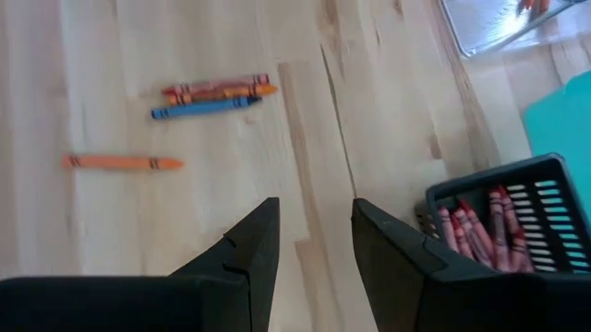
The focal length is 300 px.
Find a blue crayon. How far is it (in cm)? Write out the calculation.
Pixel: (199, 109)
Edges: (151, 114), (259, 101)
Span in pixels = √((259 - 151)² + (114 - 101)²) = 109 px
Physical span ≈ 8.9 cm
Distance = focal length · physical span / span in pixels = 300 · 8.9 / 109 = 24.5 cm
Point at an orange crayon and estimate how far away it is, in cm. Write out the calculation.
Pixel: (103, 161)
Edges: (62, 160), (182, 165)
Span in pixels = √((182 - 62)² + (165 - 160)²) = 120 px
Physical span ≈ 9.5 cm
Distance = focal length · physical span / span in pixels = 300 · 9.5 / 120 = 23.8 cm
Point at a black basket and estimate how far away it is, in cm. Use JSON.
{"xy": [534, 179], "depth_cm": 23.6}
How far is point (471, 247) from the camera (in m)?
0.249
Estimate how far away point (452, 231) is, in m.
0.248
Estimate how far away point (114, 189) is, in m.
0.240
